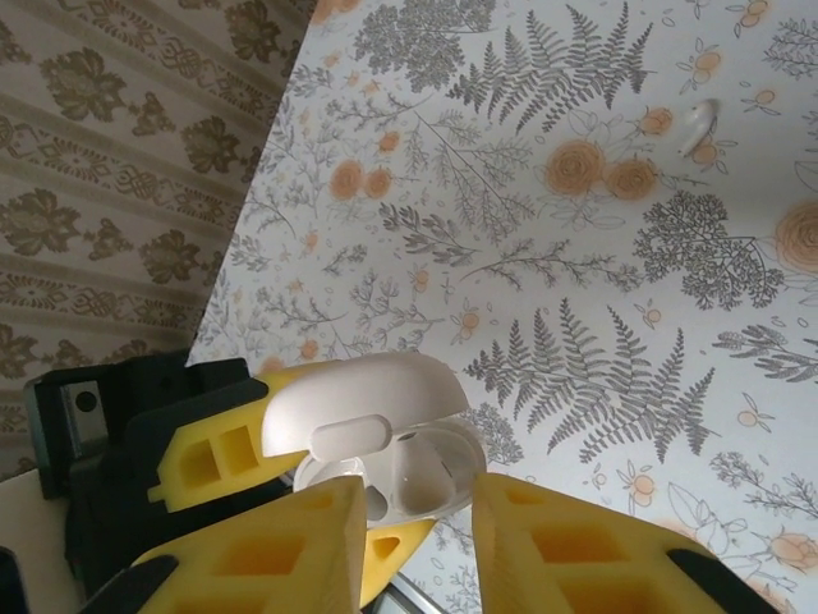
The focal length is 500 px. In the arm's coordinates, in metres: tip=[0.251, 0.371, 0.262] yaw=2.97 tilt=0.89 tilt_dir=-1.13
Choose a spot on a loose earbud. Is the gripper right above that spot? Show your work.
Loose earbud: pixel (699, 125)
Spot straight below the gripper: (454, 490)
Error right in the picture ~ 0.048 m
Error up in the picture ~ 0.192 m
Picture right, in the arm's axes = (cos(yaw), sin(yaw)) = (cos(2.97), sin(2.97)) = (-0.985, 0.171)
Picture up, in the arm's axes = (-sin(yaw), cos(yaw)) = (-0.171, -0.985)
Move = error right * picture right + error up * picture up = 0.048 * (-0.985, 0.171) + 0.192 * (-0.171, -0.985) = (-0.080, -0.181) m
Goal = tip + move = (0.251, 0.371) + (-0.080, -0.181) = (0.171, 0.190) m
Length of the move = sqrt((-0.080)**2 + (-0.181)**2) = 0.198 m
Lined up (within 0.02 m)? 0.198 >= 0.02, so no
